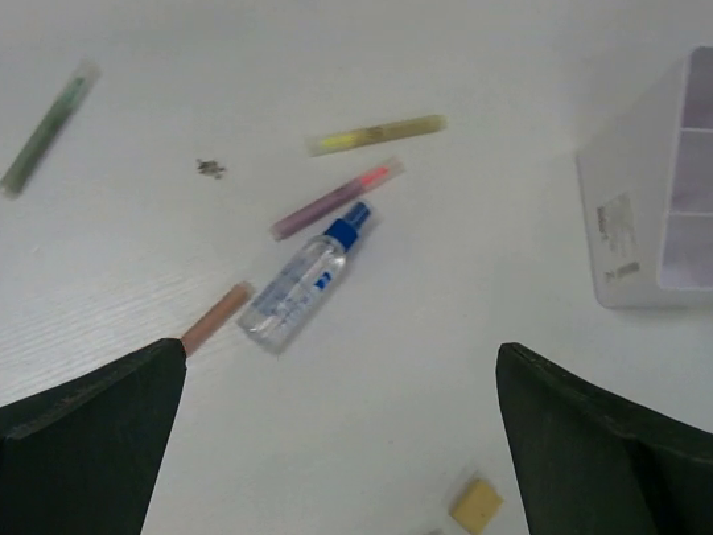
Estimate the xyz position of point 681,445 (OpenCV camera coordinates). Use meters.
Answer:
(0.047, 0.026, 0.073)

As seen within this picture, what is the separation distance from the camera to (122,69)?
16.08 inches

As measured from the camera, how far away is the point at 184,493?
0.333 metres

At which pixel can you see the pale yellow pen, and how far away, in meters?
[375, 134], 0.420 meters

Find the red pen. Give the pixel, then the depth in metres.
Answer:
[337,198], 0.400 metres

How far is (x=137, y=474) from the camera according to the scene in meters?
0.116

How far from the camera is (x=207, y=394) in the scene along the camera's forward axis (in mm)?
353

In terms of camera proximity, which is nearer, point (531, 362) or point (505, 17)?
point (531, 362)

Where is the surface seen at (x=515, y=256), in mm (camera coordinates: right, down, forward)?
(129, -8, 418)

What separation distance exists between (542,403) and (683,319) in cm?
39.2

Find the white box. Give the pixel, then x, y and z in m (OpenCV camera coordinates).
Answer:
[692,185], at (0.278, -0.068, 0.426)

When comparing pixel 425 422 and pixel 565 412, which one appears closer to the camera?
pixel 565 412

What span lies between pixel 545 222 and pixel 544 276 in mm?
47

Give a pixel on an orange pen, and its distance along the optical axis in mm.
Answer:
(218,316), 365 mm

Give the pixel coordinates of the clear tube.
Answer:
(305, 278)

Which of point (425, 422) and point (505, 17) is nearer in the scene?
point (425, 422)

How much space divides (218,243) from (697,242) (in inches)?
14.66

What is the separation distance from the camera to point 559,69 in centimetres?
47.5

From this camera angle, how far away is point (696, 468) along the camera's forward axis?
0.061 metres

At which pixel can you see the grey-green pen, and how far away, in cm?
(46, 128), 38.4 cm

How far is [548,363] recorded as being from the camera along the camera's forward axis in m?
0.120

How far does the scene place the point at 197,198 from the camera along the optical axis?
0.390 m
